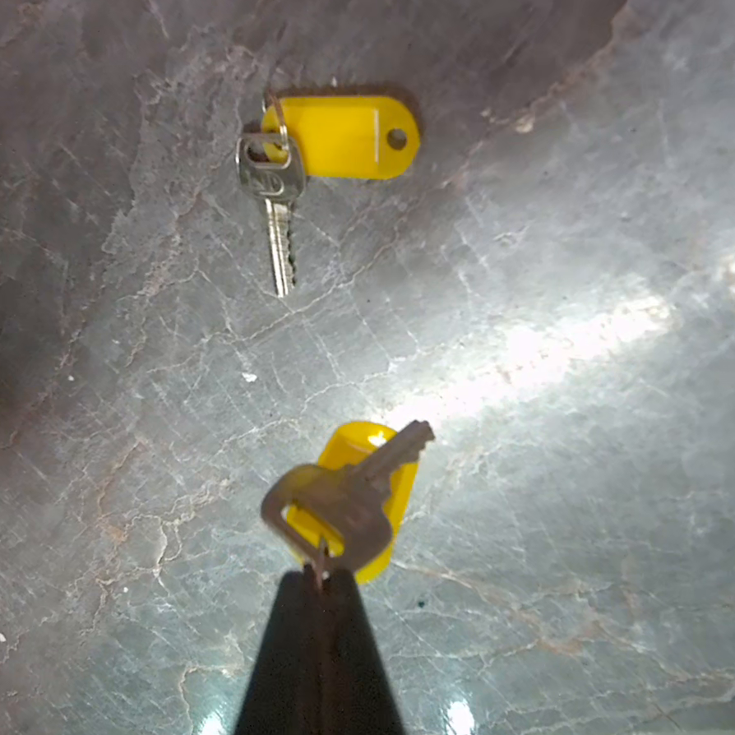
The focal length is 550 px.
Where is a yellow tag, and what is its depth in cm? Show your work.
Pixel: (354, 133)
Edge pixels: (292, 137), (418, 137)
Size in pixels = 418 - 292 = 126 px
Actual size ~ 3.8 cm
Depth = focal length * actual size / size in pixels = 550 * 3.8 / 126 = 16.6 cm
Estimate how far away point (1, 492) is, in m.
0.314
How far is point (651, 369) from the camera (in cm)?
15.7
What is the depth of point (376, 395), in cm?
19.6
